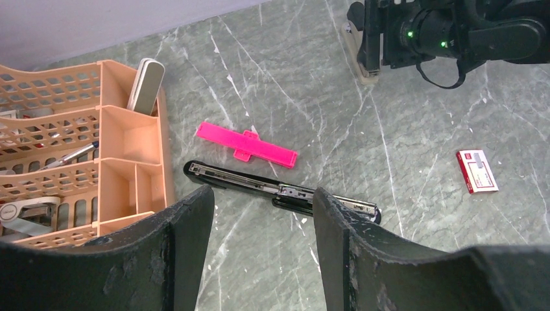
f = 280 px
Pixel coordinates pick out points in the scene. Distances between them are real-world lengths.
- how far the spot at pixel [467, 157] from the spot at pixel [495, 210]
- 3.5 inches
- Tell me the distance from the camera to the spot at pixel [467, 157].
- 17.2 inches
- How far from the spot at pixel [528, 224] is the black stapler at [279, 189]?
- 14.5 inches
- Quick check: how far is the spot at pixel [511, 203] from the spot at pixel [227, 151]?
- 17.3 inches
